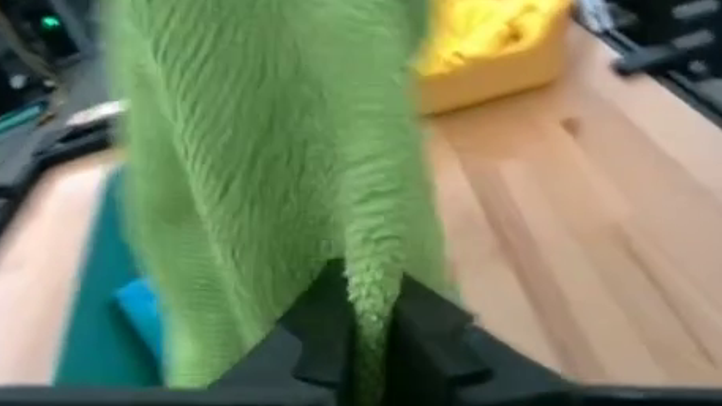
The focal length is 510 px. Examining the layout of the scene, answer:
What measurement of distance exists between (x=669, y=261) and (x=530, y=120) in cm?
19.3

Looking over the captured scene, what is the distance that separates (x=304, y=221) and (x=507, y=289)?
0.27 metres

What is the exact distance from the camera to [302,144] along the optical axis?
0.10 meters

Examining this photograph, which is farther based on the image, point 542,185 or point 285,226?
point 542,185

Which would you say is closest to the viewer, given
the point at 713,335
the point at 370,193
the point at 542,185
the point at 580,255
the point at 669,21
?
the point at 370,193

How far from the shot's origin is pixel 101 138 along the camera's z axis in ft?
2.30

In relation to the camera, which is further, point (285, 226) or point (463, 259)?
point (463, 259)

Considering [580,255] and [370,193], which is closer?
[370,193]

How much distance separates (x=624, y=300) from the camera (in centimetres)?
32.4

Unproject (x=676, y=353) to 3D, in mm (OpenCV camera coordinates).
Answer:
(169, 81, 292)

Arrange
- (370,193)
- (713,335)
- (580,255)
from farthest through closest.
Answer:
(580,255) → (713,335) → (370,193)

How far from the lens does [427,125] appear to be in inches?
20.84

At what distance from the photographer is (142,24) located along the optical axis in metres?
0.10

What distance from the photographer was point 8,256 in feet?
1.82

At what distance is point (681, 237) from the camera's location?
13.73 inches

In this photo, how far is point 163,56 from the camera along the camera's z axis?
0.321 feet

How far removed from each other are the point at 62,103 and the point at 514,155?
4.04 m

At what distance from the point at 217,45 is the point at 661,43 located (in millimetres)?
765

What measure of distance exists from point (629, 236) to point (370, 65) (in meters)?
0.32

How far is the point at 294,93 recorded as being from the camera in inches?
3.98

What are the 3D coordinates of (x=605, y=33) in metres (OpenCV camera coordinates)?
(0.260, -0.181, 0.572)

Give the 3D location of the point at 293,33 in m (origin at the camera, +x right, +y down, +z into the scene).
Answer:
(-0.014, -0.033, 0.100)
